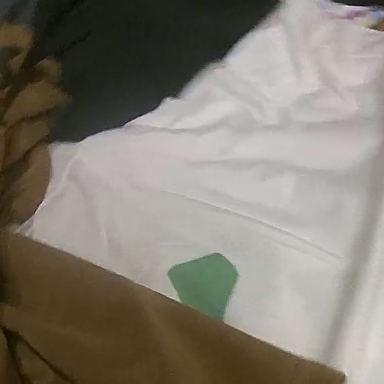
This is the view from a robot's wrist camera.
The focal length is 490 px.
depth of the black garment near (150, 10) - 426 millimeters.
the white sheet near (318, 156) z distance from camera - 320 millimeters.
pixel (346, 156) camera range - 312 millimeters.
